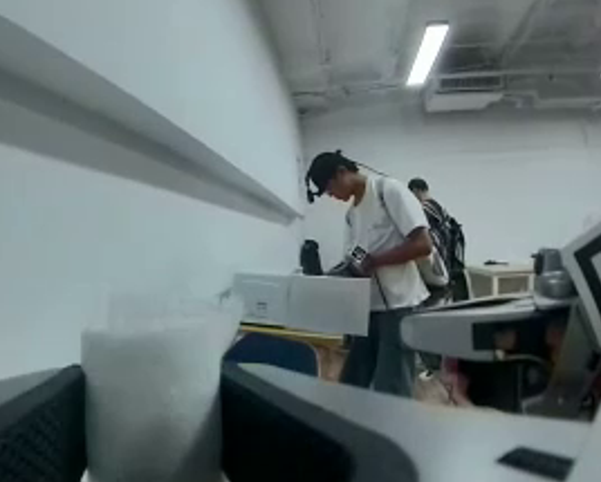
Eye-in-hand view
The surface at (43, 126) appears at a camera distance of 0.54 meters.
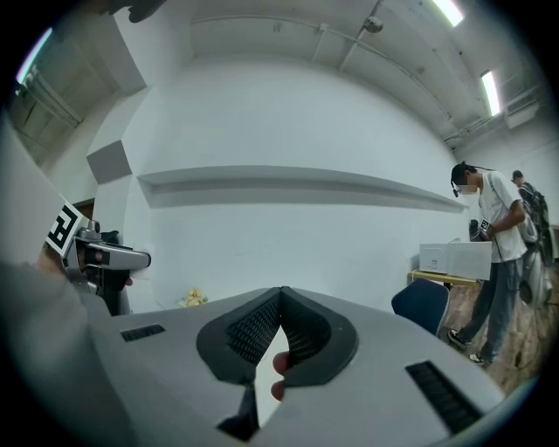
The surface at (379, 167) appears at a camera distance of 0.75 meters.
